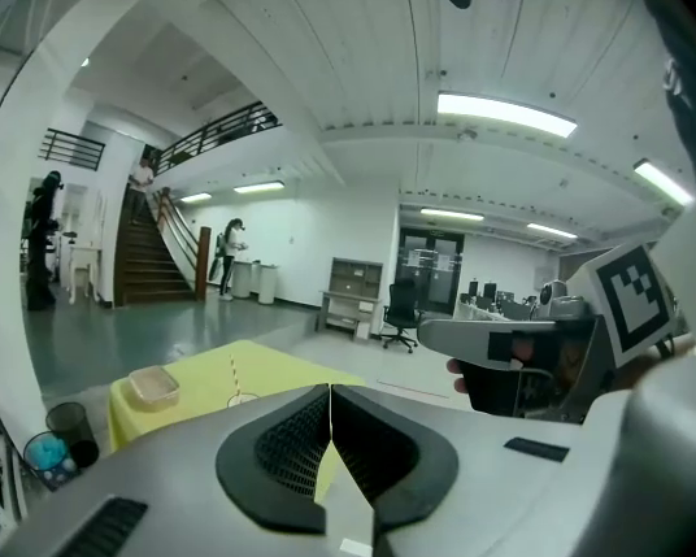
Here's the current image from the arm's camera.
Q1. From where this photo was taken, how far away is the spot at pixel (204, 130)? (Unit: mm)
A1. 3167 mm

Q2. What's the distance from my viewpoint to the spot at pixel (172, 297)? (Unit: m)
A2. 2.479 m

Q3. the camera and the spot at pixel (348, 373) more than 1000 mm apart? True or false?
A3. true

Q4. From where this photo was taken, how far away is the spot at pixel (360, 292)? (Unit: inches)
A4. 130.2 in

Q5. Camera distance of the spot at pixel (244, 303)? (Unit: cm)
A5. 326.5 cm

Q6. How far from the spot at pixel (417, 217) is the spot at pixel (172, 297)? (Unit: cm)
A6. 526.4 cm

